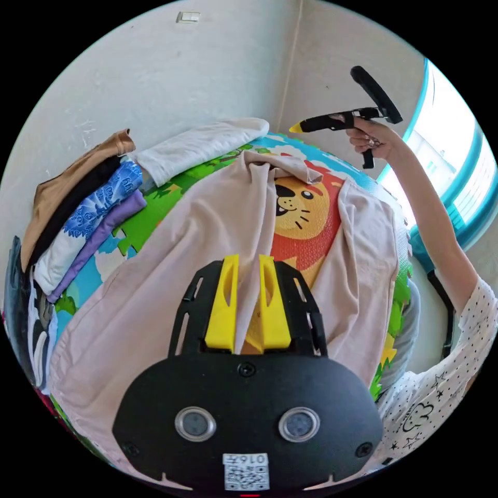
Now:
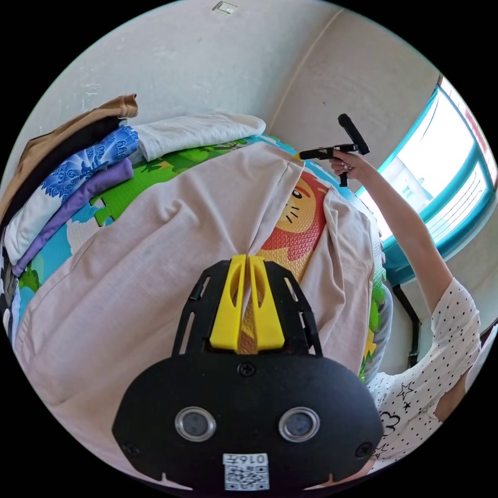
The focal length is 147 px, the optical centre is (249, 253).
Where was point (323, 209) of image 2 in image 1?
[338, 206]
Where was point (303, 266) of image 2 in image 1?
[313, 275]
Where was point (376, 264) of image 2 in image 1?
[401, 259]
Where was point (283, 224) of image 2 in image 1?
[292, 232]
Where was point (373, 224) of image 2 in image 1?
[397, 212]
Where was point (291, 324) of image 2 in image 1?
on the gripper
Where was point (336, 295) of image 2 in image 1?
[350, 305]
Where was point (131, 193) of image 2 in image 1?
[147, 221]
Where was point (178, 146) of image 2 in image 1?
[182, 167]
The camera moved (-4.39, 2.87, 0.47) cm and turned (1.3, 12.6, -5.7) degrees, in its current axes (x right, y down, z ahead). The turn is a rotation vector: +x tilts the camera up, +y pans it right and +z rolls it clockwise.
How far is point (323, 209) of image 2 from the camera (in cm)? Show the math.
Match in image 1: (338, 206)
Lens distortion: too large to triangulate
Depth: about 36.0 cm
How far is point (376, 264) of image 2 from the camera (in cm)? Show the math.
Match in image 1: (401, 259)
Lens distortion: too large to triangulate
Depth: about 33.7 cm
